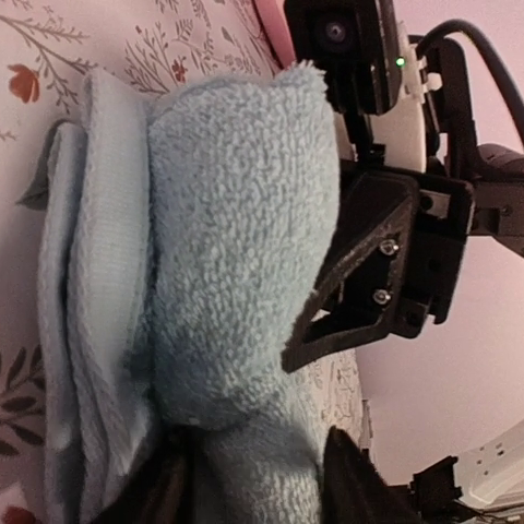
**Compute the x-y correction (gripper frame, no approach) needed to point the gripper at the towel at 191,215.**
Left by 14 mm and up by 62 mm

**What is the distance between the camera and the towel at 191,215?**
Approx. 76 mm

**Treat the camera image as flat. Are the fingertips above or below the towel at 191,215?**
Below

